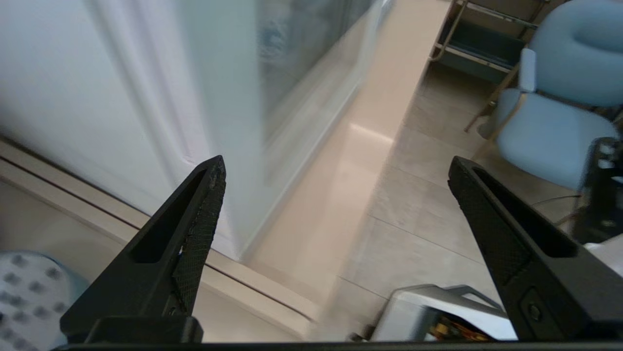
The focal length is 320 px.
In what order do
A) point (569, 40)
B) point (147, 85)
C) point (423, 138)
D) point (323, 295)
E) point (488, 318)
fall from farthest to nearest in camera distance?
point (423, 138), point (569, 40), point (488, 318), point (323, 295), point (147, 85)

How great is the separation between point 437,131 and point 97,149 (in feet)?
5.941

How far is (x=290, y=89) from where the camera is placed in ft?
0.991

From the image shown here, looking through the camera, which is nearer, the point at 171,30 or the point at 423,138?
the point at 171,30

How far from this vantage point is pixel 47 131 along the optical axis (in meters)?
0.304

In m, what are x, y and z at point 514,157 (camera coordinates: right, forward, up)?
(0.802, 1.256, 0.084)

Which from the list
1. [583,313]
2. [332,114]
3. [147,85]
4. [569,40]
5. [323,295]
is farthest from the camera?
[569,40]

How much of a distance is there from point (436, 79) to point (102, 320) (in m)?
2.306

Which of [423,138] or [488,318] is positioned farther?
[423,138]

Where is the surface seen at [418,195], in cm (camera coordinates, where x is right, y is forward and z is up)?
(52.1, 156.0, -7.9)

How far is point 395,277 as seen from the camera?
51.84 inches

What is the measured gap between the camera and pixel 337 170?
0.458m

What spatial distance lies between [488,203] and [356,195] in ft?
1.105

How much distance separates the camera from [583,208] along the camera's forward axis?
1.811 ft

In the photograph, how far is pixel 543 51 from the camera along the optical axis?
1310 mm

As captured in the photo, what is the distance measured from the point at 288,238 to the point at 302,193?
0.069m

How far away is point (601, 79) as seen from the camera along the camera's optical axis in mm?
1329

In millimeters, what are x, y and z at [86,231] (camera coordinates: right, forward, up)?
(-260, 364, -61)

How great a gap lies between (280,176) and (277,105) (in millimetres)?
99

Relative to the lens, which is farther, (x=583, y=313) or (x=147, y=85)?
(x=147, y=85)

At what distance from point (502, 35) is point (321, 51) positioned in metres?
1.944

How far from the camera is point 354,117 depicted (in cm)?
52.7

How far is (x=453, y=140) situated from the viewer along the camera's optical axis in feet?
5.913
